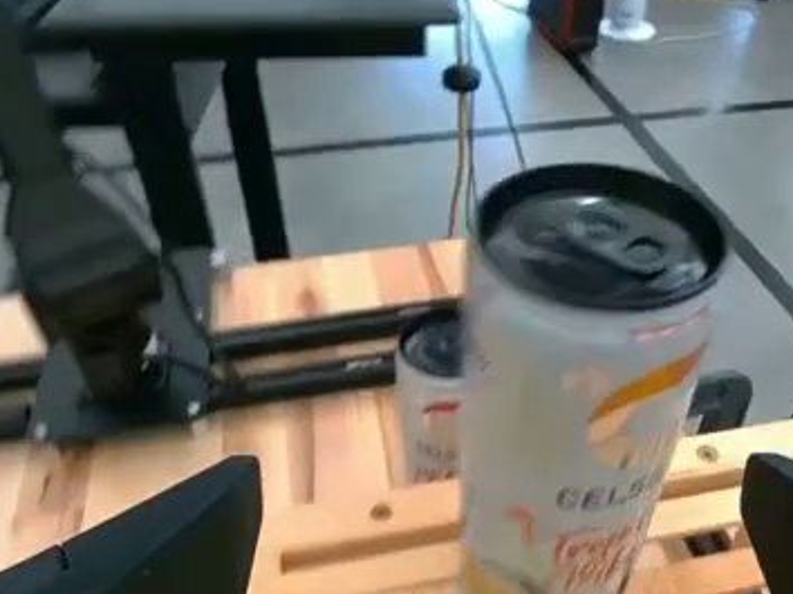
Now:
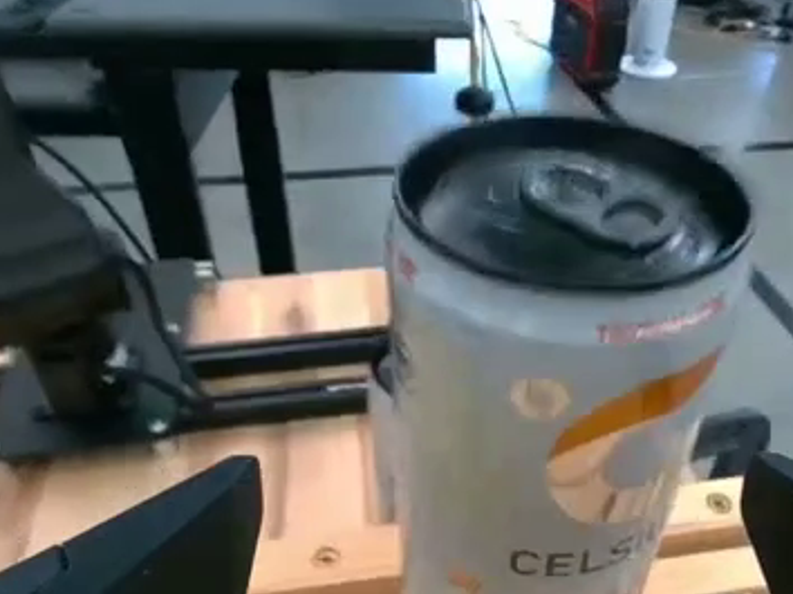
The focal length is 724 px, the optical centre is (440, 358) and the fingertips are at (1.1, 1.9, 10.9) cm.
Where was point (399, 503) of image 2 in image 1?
[456, 462]
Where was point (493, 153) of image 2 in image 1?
[539, 197]
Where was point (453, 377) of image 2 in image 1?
[520, 369]
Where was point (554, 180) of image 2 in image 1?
[587, 222]
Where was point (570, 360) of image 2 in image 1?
[603, 355]
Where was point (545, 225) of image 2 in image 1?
[584, 259]
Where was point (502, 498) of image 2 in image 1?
[554, 453]
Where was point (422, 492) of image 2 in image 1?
[486, 451]
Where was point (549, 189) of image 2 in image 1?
[585, 230]
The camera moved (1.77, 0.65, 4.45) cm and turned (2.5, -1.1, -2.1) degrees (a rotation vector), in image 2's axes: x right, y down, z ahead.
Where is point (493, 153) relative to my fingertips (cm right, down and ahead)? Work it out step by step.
Match in image 1: (539, 197)
Lens distortion: small
Corrected for the turn = (539, 197) rotated by (-2.5, 1.1, 2.1) degrees = (558, 233)
Parallax in y = 233 - 153 = 80 px
Pixels from centre = 233 - 358 = -125 px
Depth = (focal length * move down - pixels from centre * move ahead) / parallax = (724 * 0.65 - (-125) * 4.45) / 80 = (470.6 - (-556.25)) / 80 = 1026.85 / 80 = 12.8 cm
Right of the camera = (x - centre x) * depth / focal length = (493 - 440) * 12.8 / 724 = 0.9 cm
Down from the camera = (y - centre y) * depth / focal length = (153 - 358) * 12.8 / 724 = -3.6 cm
From the fingertips = (right, down, depth) - fingertips = (0.9, -3.6, 12.8) - (1.1, 1.9, 10.9) = (-0.2, -5.5, 1.9) cm
Is that point where the fingertips would close? no
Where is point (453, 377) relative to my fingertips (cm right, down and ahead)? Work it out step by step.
Match in image 1: (520, 369)
Lens distortion: small
Corrected for the turn = (520, 369) rotated by (-2.5, 1.1, 2.1) degrees = (533, 404)
Parallax in x = 533 - 453 = 80 px
Pixels from centre = 533 - 440 = 93 px
Depth = (focal length * move right - pixels from centre * move ahead) / parallax = (724 * 1.77 - 93 * 4.45) / 80 = (1281.48 - 413.85) / 80 = 867.63 / 80 = 10.8 cm
Right of the camera = (x - centre x) * depth / focal length = (453 - 440) * 10.8 / 724 = 0.2 cm
Down from the camera = (y - centre y) * depth / focal length = (377 - 358) * 10.8 / 724 = 0.3 cm
From the fingertips = (right, down, depth) - fingertips = (0.2, 0.3, 10.8) - (1.1, 1.9, 10.9) = (-0.9, -1.6, -0.1) cm
Is that point where the fingertips would close? maybe
